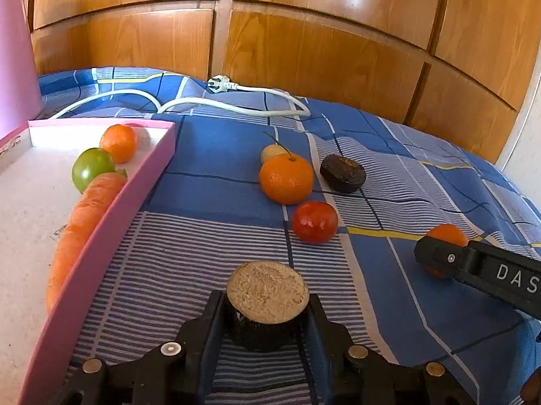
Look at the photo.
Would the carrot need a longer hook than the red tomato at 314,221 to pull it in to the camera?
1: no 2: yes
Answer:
1
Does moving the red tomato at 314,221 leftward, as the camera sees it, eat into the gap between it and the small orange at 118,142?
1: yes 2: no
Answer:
1
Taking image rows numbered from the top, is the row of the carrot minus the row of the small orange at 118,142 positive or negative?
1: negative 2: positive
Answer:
2
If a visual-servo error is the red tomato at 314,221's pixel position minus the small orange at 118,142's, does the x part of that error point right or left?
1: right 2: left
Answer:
1
